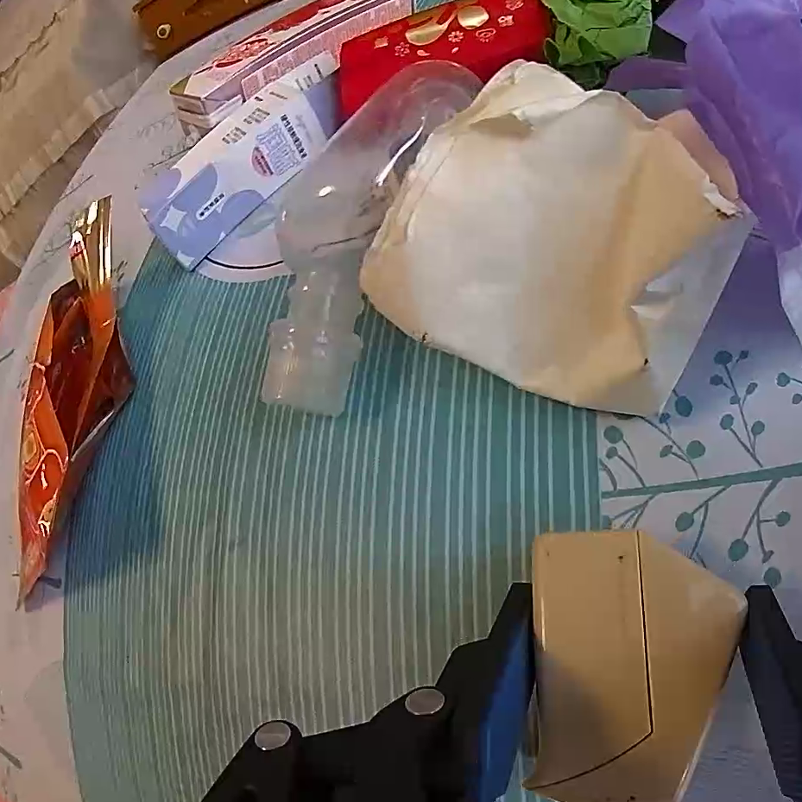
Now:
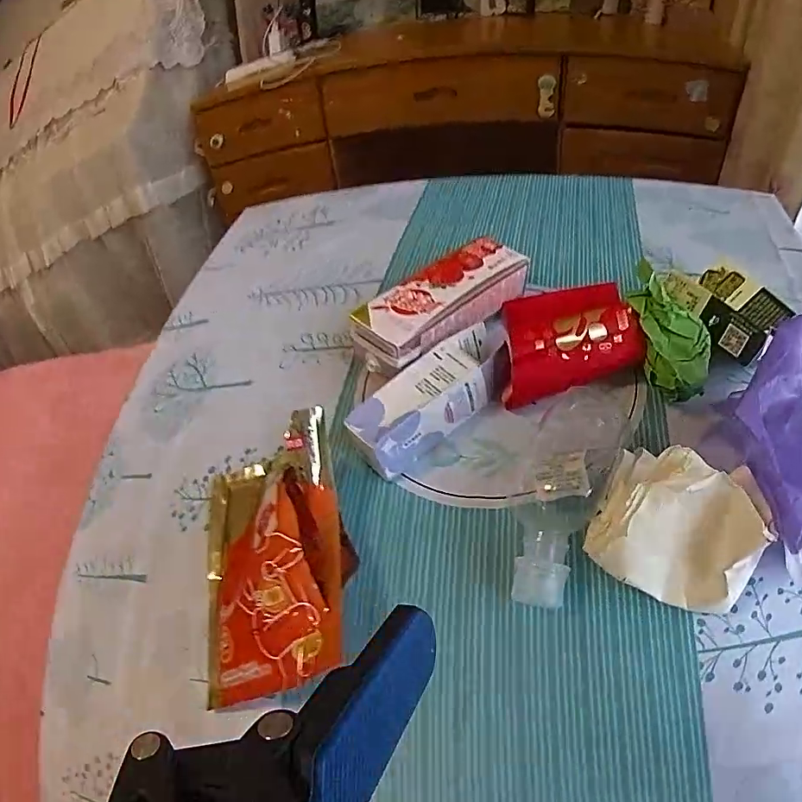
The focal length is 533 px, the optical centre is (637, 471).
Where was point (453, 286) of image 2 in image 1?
[299, 25]
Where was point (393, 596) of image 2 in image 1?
[160, 423]
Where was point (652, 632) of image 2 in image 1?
[511, 454]
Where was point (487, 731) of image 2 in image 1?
[240, 637]
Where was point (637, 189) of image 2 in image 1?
out of view
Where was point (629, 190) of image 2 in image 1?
out of view
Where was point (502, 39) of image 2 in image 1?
out of view
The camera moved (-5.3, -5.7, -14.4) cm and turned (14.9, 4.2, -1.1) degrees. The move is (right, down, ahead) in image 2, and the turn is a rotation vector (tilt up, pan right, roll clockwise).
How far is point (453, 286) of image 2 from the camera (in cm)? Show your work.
In image 1: (299, 25)
Lens distortion: too large to triangulate
Depth by eye ≈ 33.7 cm
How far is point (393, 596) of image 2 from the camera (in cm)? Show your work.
In image 1: (160, 423)
Lens distortion: too large to triangulate
Depth by eye ≈ 27.1 cm
